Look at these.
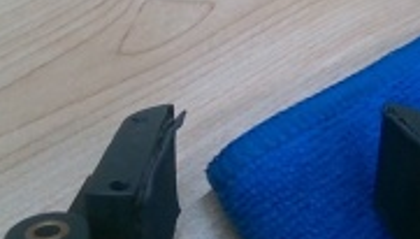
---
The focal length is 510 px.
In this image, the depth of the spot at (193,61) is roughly 137 mm.
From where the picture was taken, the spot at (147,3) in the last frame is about 145 mm away.
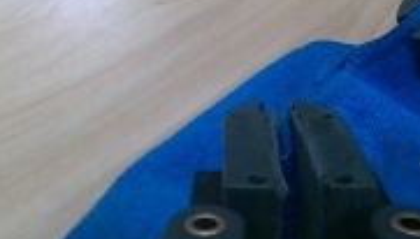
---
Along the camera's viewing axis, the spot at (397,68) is 161 mm out.
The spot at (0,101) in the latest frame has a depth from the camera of 253 mm.
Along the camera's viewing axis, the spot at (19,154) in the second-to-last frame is 124 mm out.
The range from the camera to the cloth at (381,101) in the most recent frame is 163 mm.
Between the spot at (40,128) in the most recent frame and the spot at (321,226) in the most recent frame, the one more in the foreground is the spot at (321,226) in the most recent frame.
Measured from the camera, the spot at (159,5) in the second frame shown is 307 mm away.
